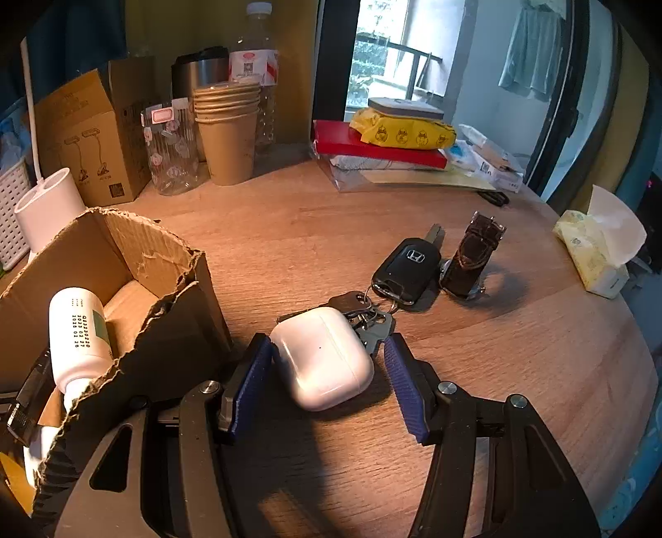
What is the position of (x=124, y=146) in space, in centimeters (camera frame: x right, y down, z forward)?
(-22.4, -13.7, 18.9)

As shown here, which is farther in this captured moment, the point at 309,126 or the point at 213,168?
the point at 309,126

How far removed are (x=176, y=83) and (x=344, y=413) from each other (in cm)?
39.3

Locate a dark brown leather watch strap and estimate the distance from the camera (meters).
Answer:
[472, 255], 0.131 meters

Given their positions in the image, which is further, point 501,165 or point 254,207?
point 501,165

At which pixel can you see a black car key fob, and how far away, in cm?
(408, 262), 17.4 cm

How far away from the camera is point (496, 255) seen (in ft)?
0.709

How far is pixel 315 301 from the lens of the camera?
165 mm

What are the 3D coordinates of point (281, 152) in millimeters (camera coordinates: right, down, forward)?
(-65, -169, 335)

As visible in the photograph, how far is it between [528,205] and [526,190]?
0.082 meters

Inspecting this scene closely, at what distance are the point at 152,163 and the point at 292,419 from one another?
0.901 feet

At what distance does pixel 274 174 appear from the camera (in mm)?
286

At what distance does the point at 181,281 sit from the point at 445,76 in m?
2.266

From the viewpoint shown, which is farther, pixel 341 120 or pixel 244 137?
pixel 341 120

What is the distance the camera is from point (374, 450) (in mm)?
102

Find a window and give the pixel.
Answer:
(393, 49)

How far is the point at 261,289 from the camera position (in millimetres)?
167

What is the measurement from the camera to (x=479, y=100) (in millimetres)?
1524

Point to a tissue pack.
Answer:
[596, 252]

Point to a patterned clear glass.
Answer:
(171, 151)

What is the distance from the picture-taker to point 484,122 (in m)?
1.681

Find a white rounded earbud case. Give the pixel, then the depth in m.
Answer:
(325,355), 0.116 m

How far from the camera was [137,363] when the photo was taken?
0.061m
